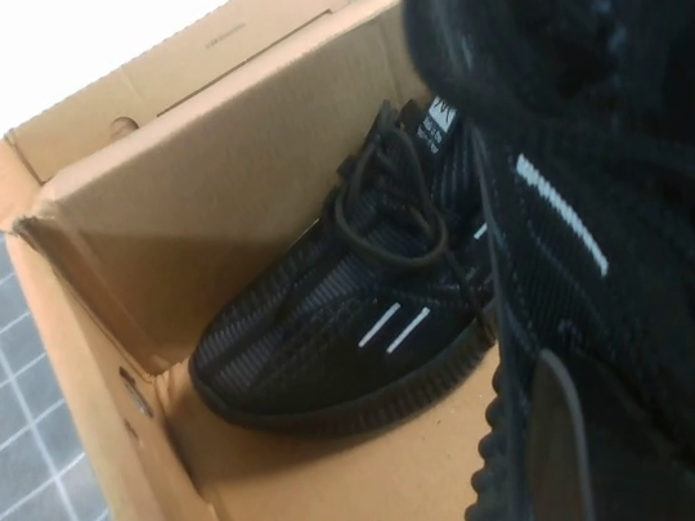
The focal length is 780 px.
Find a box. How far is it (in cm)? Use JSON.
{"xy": [148, 194], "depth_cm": 33.4}
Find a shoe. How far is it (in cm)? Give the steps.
Location: (364, 323)
Edge pixels: (302, 236), (471, 369)
Size in pixels = √((471 − 302)² + (369 − 236)²) = 215 px
True size ≈ 9.3 cm
Distance = focal length × true size / size in pixels = 780 × 9.3 / 215 = 33.7 cm
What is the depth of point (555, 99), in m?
0.094
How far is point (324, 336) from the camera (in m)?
0.323
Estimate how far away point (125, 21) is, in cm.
52.1
